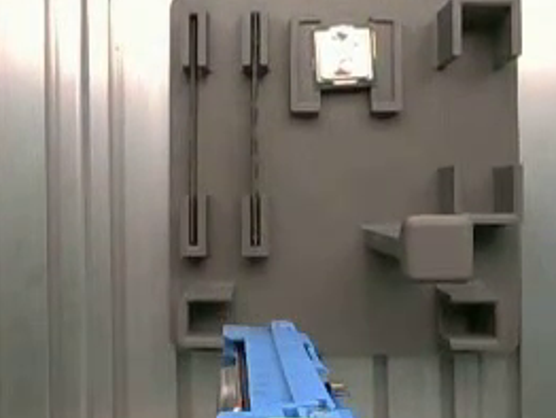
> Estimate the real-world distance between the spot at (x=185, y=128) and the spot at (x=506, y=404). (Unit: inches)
10.0 inches
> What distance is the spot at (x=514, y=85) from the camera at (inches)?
20.1 inches
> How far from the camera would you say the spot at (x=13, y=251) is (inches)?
20.1 inches
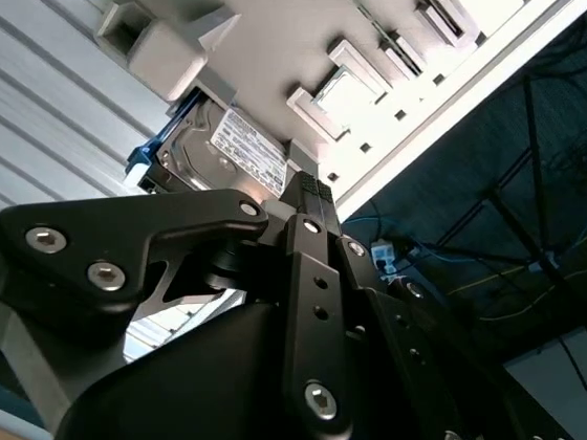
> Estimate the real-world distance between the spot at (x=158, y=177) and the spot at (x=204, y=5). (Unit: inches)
6.4 inches
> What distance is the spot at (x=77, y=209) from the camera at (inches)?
3.2 inches
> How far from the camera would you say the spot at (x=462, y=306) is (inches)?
59.7 inches
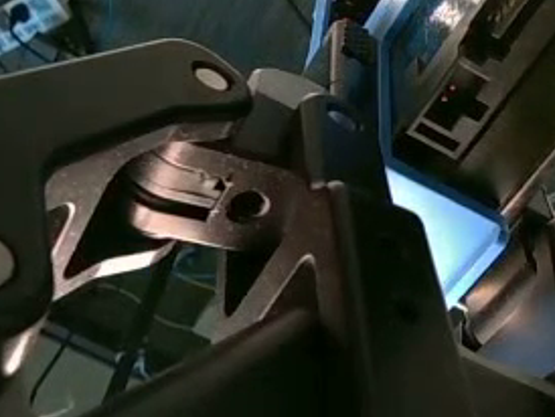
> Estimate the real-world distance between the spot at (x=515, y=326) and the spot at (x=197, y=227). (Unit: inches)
2.1 inches
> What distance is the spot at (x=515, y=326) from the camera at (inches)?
5.0 inches
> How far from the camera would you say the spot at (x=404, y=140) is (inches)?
5.2 inches
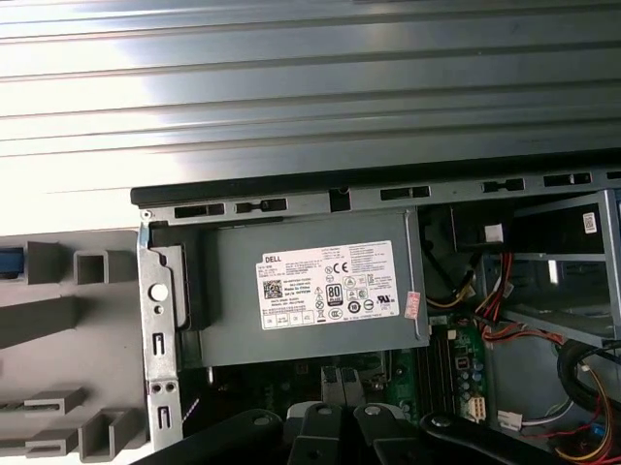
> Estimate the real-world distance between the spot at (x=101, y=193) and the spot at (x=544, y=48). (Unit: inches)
18.3 inches
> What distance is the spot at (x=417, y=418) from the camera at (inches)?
13.8 inches
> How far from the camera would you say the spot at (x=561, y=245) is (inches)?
10.2 inches
